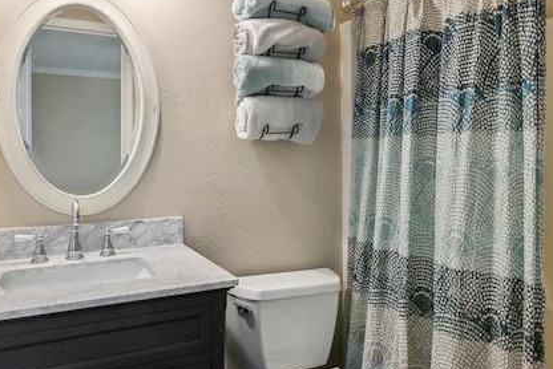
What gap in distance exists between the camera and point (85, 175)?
5.14 ft

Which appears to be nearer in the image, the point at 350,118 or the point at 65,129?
the point at 65,129

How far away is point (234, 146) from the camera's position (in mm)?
1847

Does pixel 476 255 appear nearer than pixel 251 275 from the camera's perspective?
Yes

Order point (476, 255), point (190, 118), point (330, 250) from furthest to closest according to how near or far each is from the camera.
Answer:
point (330, 250), point (190, 118), point (476, 255)

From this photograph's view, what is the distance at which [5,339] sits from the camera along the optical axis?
104cm

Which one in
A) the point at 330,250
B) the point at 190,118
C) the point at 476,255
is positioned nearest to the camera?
the point at 476,255

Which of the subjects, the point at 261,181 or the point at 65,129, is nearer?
the point at 65,129

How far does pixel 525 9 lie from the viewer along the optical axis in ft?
4.25

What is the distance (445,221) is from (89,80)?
54.3 inches

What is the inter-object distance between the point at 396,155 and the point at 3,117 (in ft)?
4.79

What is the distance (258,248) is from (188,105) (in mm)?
696

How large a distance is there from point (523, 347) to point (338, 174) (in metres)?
1.03

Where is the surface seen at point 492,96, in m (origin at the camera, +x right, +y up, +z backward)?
(0.69, 0.29, -1.40)

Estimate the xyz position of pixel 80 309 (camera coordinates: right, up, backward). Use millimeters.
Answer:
(-502, -319, -1106)

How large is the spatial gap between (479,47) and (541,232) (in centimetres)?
61

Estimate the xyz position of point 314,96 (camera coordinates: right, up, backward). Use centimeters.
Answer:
(18, 42, -202)

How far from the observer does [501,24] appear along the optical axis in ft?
4.46

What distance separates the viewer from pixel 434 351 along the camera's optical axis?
1565 millimetres

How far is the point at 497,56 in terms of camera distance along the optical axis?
4.53ft

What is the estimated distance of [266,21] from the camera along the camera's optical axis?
1668mm

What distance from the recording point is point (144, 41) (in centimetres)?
163

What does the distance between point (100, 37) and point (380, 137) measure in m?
1.18
